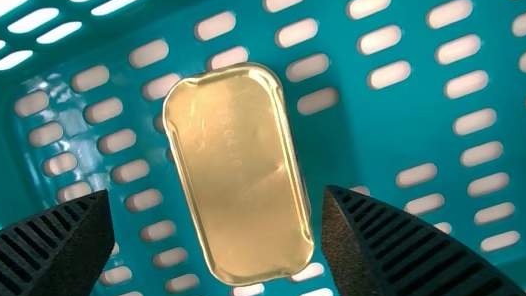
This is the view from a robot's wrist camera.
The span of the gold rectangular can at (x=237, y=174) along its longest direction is 9.4 centimeters.
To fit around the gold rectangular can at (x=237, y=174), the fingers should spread 5.1 centimeters.
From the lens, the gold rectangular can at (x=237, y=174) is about 16.7 centimeters away.
